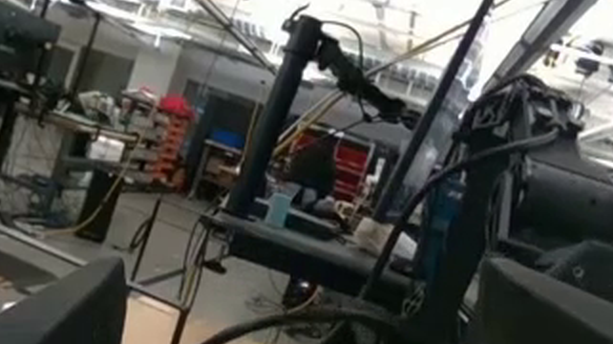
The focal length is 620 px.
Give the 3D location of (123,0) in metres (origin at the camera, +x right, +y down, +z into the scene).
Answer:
(-1.291, -1.199, 4.244)

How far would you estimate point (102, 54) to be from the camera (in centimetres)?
431.4

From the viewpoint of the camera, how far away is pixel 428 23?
4265 millimetres

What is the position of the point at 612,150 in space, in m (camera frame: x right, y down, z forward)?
(2.014, -0.145, 4.289)

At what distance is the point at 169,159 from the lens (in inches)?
162.15

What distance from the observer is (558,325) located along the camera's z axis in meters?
0.087

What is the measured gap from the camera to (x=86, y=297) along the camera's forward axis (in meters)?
0.085

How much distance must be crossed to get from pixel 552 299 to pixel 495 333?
0.052 ft

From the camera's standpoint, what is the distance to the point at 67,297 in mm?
84

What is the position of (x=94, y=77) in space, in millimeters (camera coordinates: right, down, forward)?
(-1533, -681, 4342)

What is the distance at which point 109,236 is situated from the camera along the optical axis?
327.8 centimetres

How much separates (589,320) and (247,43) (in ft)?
13.980

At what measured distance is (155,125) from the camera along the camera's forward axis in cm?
409.1

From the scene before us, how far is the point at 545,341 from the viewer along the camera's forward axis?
9.0 cm
